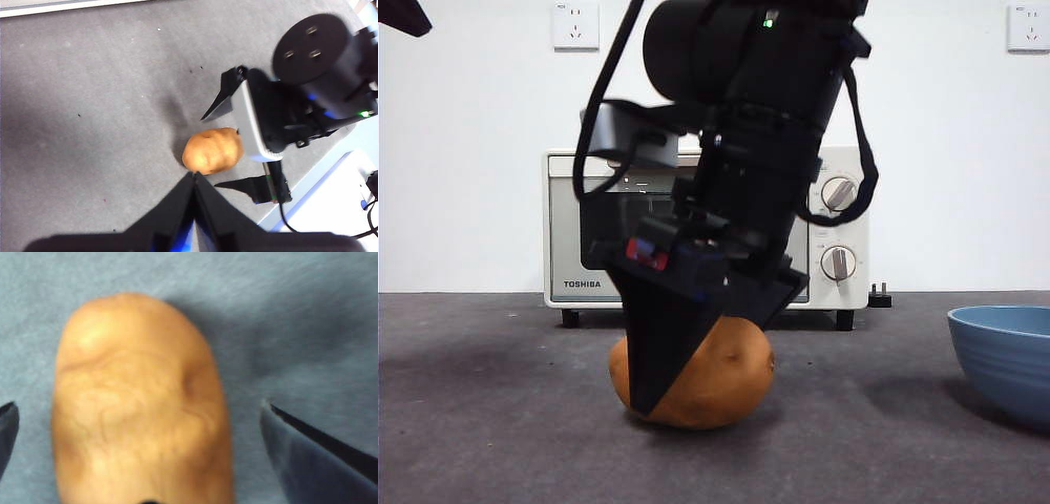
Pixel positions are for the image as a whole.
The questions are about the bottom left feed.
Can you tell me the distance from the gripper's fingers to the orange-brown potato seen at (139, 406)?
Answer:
3.9 centimetres
